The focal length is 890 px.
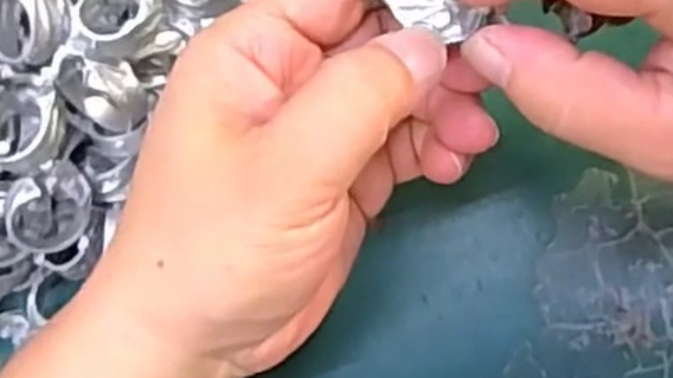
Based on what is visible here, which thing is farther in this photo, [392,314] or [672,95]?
[392,314]

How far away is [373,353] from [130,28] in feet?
0.429

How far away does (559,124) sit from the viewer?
0.684 feet

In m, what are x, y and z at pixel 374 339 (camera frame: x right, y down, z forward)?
(0.013, 0.051, 0.303)

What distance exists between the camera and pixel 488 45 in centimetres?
21.1

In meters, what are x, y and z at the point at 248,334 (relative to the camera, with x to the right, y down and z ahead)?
(-0.021, 0.035, 0.219)

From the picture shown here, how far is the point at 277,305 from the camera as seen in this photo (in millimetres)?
212

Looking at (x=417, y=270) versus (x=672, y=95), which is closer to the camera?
(x=672, y=95)

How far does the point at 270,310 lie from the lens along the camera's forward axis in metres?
0.213

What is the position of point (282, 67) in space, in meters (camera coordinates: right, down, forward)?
(-0.013, -0.030, 0.222)

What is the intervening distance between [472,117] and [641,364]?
0.376 feet

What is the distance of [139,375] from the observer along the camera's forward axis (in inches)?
8.64

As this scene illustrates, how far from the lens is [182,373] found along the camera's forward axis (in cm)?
22.4

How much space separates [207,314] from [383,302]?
0.105 meters

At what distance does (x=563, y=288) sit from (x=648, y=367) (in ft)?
0.123

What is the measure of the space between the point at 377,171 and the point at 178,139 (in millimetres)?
63

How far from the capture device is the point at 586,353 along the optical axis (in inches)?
11.33

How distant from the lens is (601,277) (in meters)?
0.290

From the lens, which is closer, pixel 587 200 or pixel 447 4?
pixel 447 4

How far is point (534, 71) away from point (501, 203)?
9.9 centimetres

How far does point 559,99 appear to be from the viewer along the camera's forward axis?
0.206 m
